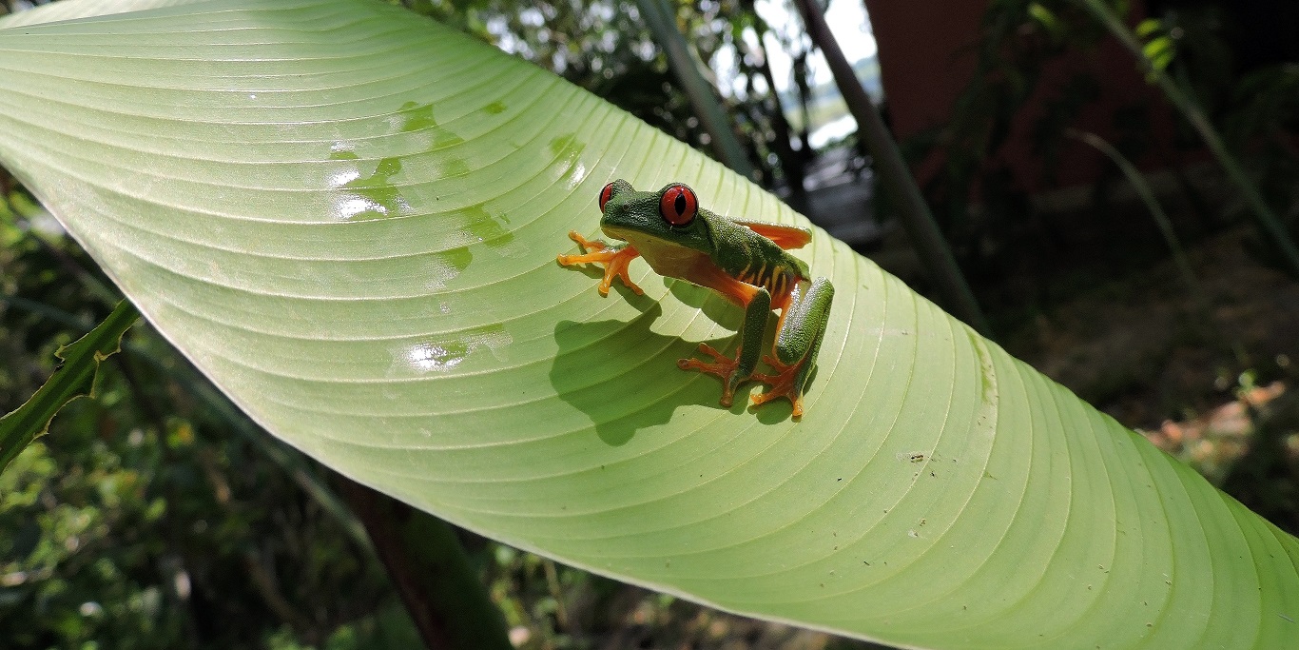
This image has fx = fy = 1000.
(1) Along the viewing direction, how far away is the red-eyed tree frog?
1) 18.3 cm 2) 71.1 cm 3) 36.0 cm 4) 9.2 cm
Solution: 1
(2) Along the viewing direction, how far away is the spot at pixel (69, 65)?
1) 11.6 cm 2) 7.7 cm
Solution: 1
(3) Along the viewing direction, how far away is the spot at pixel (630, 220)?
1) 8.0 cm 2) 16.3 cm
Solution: 2
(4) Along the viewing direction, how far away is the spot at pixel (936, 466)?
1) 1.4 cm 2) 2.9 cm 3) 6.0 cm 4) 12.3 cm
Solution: 4
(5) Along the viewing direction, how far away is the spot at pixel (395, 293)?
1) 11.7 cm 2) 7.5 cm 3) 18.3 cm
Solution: 1
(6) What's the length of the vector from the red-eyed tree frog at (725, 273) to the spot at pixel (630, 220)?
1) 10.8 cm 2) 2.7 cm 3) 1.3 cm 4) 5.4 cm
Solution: 2
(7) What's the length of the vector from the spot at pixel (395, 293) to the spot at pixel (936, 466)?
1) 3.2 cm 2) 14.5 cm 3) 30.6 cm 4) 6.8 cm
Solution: 4
